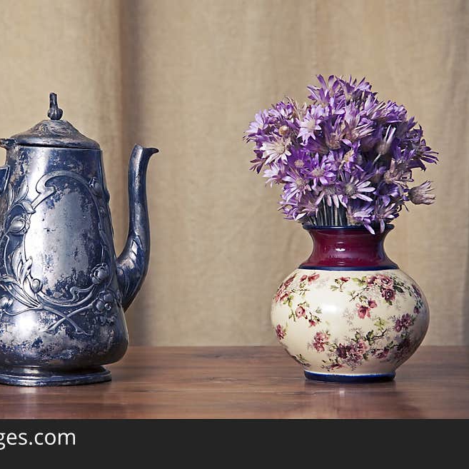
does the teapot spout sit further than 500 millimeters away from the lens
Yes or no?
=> yes
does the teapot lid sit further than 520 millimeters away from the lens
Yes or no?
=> yes
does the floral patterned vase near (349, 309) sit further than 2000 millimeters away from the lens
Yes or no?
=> no
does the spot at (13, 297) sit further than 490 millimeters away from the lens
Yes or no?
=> yes
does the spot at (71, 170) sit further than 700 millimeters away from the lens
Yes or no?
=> yes
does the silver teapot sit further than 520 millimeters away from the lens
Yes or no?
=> yes
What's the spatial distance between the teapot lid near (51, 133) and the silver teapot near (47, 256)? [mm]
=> 103 millimeters
